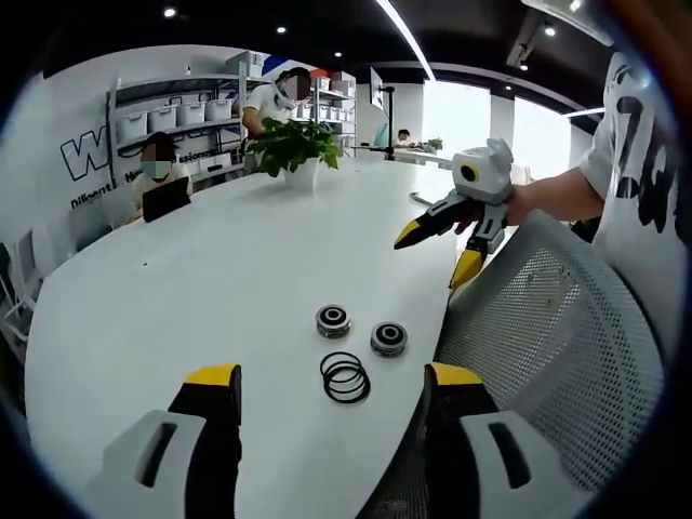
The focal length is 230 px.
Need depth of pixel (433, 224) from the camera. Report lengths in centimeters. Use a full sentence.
Pixel (433, 224) has a depth from the camera of 30.0 cm.

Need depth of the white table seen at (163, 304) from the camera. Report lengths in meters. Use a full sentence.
From the viewpoint of this photo, the white table seen at (163, 304) is 0.295 m away.

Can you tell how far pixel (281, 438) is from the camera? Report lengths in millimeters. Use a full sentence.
The range from the camera to pixel (281, 438) is 158 mm.

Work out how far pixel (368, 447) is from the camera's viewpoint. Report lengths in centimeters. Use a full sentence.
Pixel (368, 447) lies at roughly 15.4 cm from the camera.

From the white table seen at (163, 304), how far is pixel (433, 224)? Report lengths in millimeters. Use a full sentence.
The direct distance between the white table seen at (163, 304) and pixel (433, 224) works out to 444 mm.

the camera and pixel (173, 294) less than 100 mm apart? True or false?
False.

